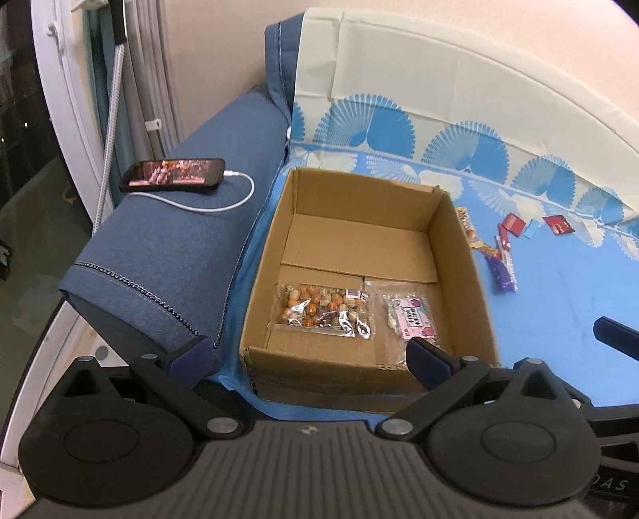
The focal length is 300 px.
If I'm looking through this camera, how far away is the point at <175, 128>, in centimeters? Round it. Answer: 93 centimeters
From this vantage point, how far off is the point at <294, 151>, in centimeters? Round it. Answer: 75 centimeters
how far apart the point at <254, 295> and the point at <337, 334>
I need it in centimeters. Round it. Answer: 14 centimeters
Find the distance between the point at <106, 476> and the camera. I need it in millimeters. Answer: 35 millimeters
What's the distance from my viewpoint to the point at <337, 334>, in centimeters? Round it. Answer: 39 centimeters
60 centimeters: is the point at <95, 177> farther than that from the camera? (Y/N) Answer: Y
